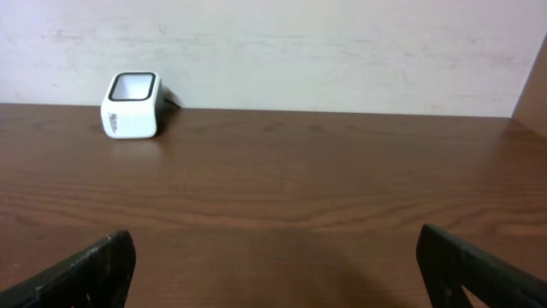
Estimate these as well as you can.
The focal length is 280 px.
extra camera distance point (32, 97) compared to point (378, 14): 87 mm
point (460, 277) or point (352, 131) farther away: point (352, 131)
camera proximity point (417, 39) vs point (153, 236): point (153, 236)
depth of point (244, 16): 516 mm
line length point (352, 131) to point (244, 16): 298 mm
